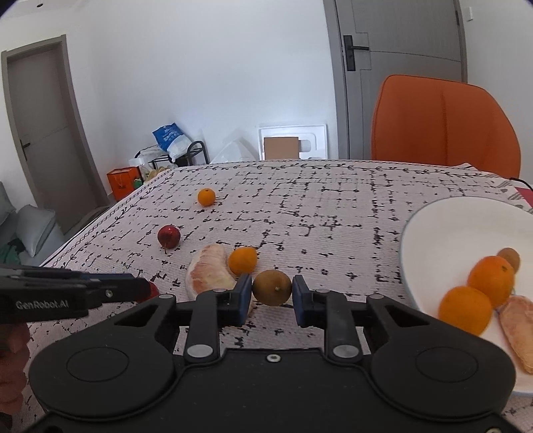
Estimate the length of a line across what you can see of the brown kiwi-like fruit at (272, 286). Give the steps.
Physical size ≈ 1.9 cm
Endpoints: (272, 269), (272, 306)
Size in the image = 306 - 269 = 37 px
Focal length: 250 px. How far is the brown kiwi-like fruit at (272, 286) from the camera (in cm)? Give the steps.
Distance = focal length · physical size / size in the image = 250 · 1.9 / 37 = 12.8 cm
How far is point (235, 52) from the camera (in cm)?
138.3
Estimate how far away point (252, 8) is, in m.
1.170
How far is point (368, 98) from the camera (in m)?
1.319
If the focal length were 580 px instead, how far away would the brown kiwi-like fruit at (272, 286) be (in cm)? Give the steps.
Distance = focal length · physical size / size in the image = 580 · 1.9 / 37 = 29.8 cm
